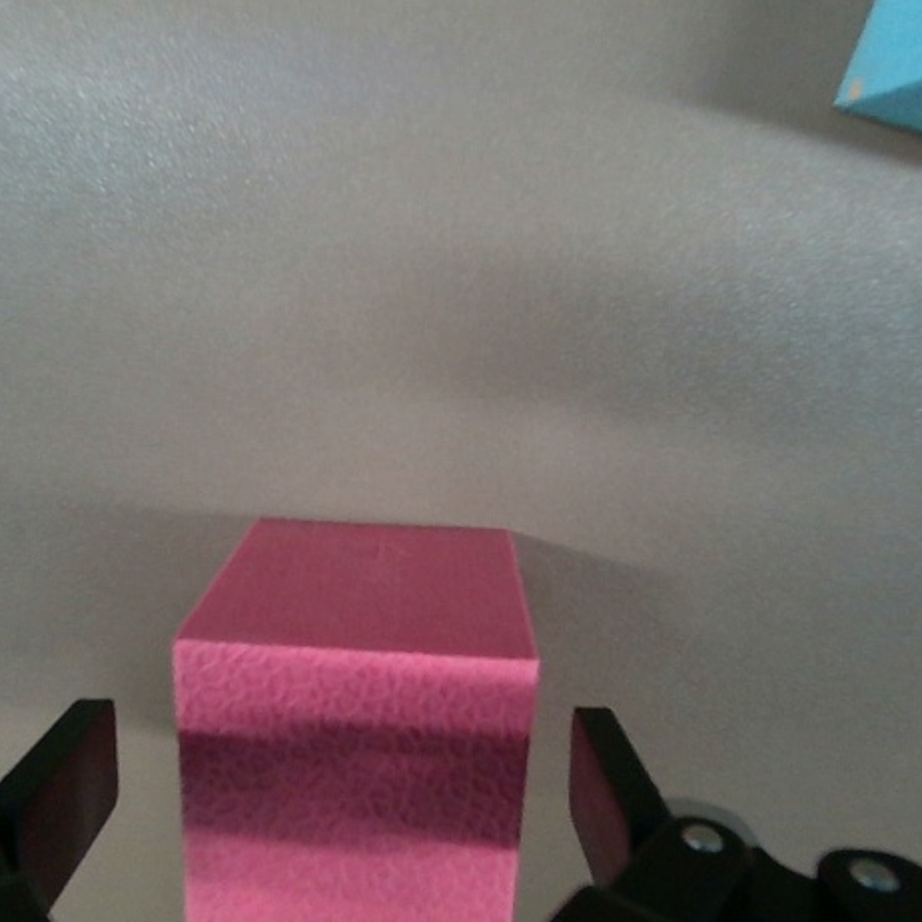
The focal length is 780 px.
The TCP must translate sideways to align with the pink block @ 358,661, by 5 millimeters right.
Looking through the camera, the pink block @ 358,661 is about 124 millimeters away.
